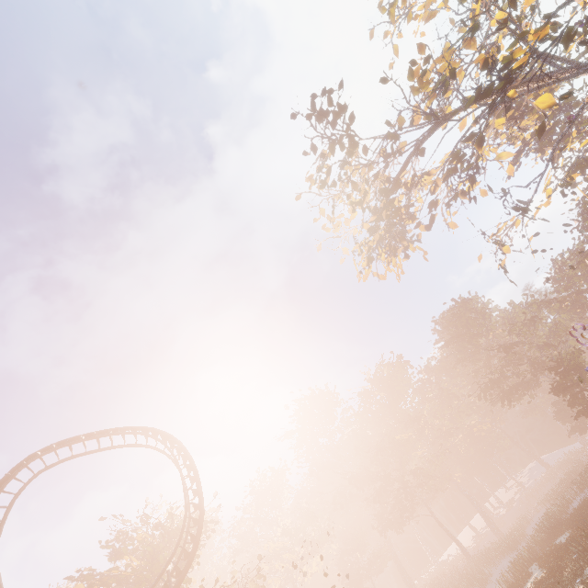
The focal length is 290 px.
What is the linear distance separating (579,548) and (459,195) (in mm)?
24058

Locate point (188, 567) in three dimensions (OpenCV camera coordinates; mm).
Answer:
(-6211, 16139, 17359)

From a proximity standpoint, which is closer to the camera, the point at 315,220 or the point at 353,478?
the point at 315,220

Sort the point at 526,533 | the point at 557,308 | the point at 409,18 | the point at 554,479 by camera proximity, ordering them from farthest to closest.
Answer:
the point at 554,479, the point at 557,308, the point at 526,533, the point at 409,18

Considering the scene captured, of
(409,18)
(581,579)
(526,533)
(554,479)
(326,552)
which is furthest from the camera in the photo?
(326,552)

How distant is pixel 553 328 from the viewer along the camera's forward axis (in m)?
42.9

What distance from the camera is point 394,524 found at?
5175 cm

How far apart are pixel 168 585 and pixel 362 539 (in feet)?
174

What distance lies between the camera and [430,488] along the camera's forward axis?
4931 centimetres

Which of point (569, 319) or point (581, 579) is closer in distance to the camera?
point (581, 579)

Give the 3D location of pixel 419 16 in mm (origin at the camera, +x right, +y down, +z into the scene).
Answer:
(9191, -20369, 21547)

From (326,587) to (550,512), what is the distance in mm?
54829

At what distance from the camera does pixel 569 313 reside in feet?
145

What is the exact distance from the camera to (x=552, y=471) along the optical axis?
59.2 m

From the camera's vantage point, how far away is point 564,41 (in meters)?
13.5

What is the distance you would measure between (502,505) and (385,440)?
45974 millimetres

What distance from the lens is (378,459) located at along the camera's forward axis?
54812mm

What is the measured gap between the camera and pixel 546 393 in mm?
57062

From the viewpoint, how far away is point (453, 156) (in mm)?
19641

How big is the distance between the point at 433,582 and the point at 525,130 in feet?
228

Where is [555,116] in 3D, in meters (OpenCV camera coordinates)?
(32.06, -21.81, 36.06)

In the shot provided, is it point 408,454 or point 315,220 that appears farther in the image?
point 408,454

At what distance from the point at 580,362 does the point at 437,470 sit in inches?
1542
